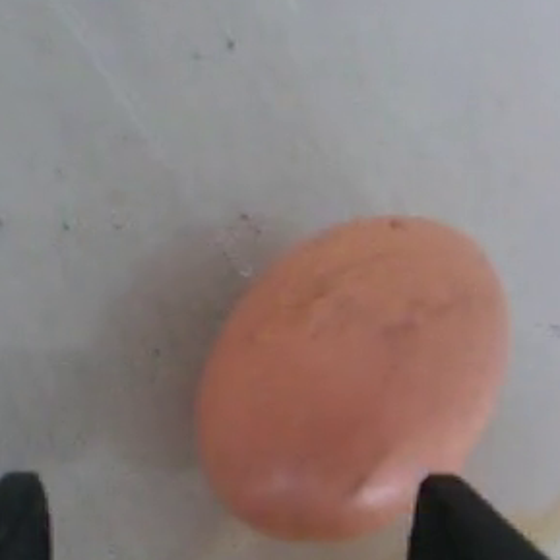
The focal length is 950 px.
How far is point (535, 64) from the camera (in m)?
0.21
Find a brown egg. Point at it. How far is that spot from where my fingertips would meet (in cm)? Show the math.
Where the fingertips would meet: pixel (237, 540), depth ~ 12.0 cm
Brown egg: pixel (353, 374), depth ~ 13.7 cm
Ahead = object depth - fingertip depth = 13.7 - 12.0 = 1.7 cm
Right of the fingertips ~ 1.7 cm
Down from the fingertips ~ -1.9 cm
Distance = sqrt(ahead**2 + right**2 + down**2) = sqrt(1.7**2 + 1.7**2 + (-1.9)**2) = 3.1 cm
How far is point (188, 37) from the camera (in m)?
0.17
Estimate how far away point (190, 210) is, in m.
0.17
